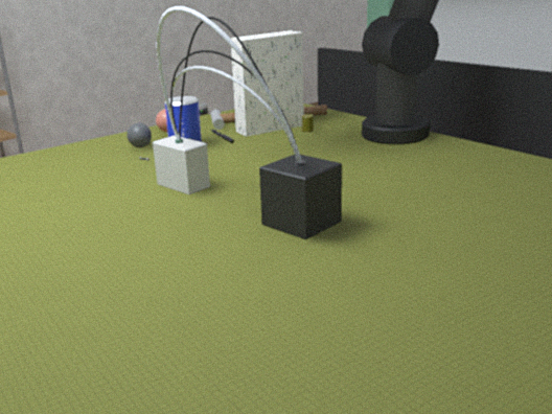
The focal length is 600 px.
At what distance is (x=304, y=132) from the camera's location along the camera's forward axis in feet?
4.718

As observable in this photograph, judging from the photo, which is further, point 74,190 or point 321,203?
point 74,190

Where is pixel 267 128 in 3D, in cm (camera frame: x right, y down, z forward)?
(-2.1, -18.8, 144.7)

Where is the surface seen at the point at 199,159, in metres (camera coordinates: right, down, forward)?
(-0.137, -0.085, 1.075)

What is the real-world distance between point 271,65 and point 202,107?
4.014 feet

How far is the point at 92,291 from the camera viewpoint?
76.3 cm

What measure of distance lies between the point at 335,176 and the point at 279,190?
0.276 ft

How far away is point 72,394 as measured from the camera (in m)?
0.573

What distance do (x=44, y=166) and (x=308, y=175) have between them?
0.686 metres

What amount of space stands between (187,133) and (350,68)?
2.072 feet

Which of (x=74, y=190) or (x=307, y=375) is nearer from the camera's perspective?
(x=307, y=375)

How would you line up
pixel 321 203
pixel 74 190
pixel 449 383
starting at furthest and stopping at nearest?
pixel 74 190 → pixel 321 203 → pixel 449 383

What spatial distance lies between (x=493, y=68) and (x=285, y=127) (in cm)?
73.8

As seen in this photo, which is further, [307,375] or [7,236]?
[7,236]

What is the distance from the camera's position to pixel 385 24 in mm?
1274

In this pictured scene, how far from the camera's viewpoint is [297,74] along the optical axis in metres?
1.441

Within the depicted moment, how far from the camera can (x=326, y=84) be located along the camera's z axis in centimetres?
184.3

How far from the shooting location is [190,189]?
1076mm

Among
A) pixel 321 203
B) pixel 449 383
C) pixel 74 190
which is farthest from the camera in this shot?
pixel 74 190

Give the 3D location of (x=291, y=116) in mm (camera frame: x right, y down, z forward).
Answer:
(36, -217, 1469)

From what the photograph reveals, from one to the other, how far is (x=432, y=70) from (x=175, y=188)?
766mm

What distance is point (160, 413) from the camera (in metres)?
0.548

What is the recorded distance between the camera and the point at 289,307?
717 millimetres
